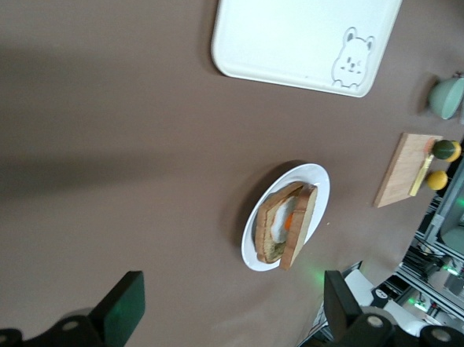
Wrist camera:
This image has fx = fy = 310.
**Could you work out how far sideways the hand has to go to line up with the plate seen at [310, 173], in cm? Just the number. Positive means right.**
11.2

**lateral offset of the egg slice from the gripper fingers, in cm? Just the number. Count right as positive.**
5.3

**How far in front of the end effector tip, along its axis, is the plate seen at [310, 173], in cm? Just the number.**
39.4

**how far ahead along the gripper direction is the egg slice
Give it in cm. Just the number.**
36.6

